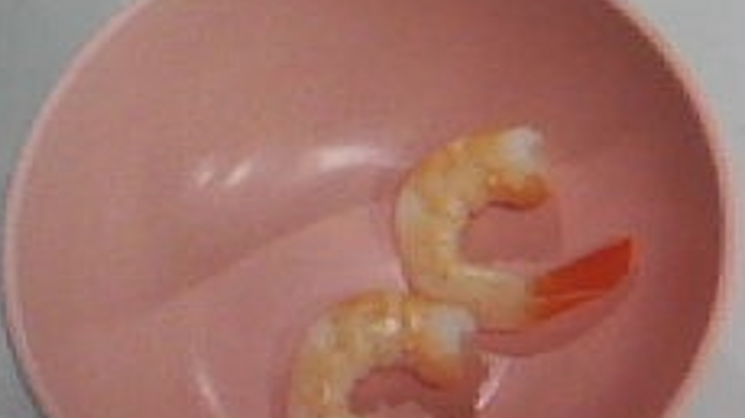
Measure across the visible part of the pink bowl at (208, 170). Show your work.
True size ≈ 13.2 cm
Opposite edges: (52, 91), (678, 404)
Apparent size = √((678 − 52)² + (404 − 91)²) = 700 px
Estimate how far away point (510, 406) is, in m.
0.324
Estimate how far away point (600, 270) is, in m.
0.329
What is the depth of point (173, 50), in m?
0.323
